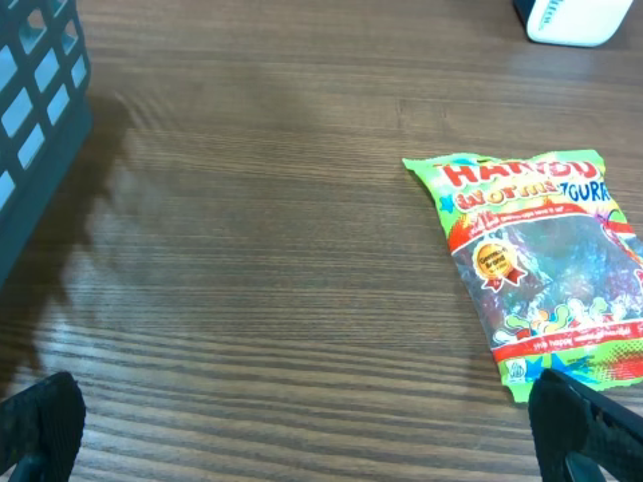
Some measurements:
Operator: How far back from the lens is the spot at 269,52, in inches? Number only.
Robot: 15.4
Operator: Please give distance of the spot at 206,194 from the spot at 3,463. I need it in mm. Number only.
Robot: 231
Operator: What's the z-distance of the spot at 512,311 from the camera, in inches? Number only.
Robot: 9.1
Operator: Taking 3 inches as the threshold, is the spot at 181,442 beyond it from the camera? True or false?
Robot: true
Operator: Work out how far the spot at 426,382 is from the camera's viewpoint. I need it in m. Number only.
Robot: 0.228
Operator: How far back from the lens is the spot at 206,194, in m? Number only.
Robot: 0.288
